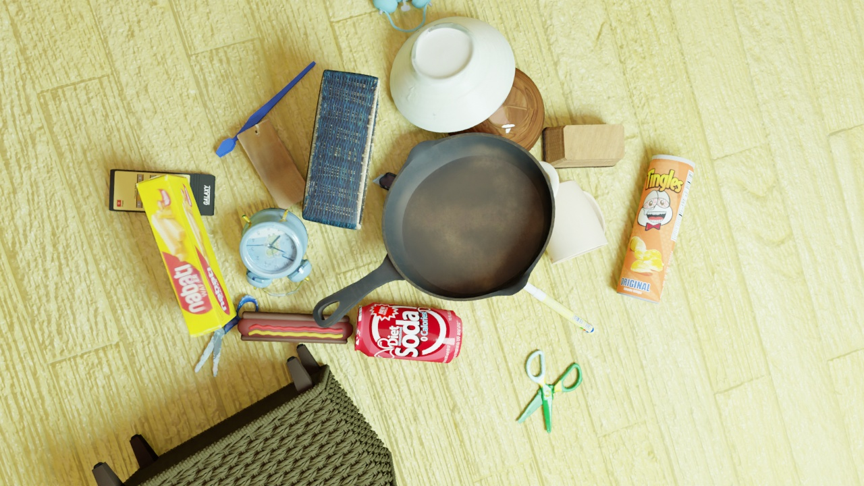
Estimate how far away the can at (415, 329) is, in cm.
85.8
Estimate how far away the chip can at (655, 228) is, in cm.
91.2
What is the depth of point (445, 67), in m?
0.799
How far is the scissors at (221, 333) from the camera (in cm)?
85.3
